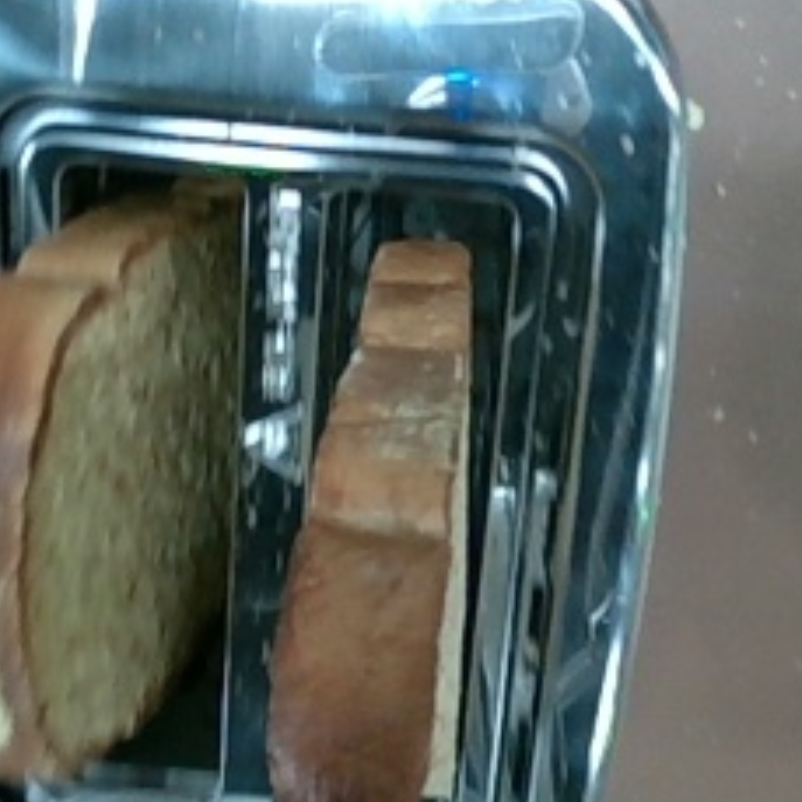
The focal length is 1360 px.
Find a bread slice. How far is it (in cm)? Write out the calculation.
Location: (85, 401)
Opposite edges: (73, 774), (87, 213)
Span in the image = sqrt((87 - 73)^2 + (774 - 213)^2) = 561 px
Actual span: about 10.7 cm
Distance = focal length * actual span / span in the image = 1360 * 10.7 / 561 = 25.9 cm
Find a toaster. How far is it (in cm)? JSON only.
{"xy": [386, 50], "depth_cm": 24.9}
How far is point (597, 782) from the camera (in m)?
0.299
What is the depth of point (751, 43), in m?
0.425
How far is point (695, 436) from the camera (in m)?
0.461
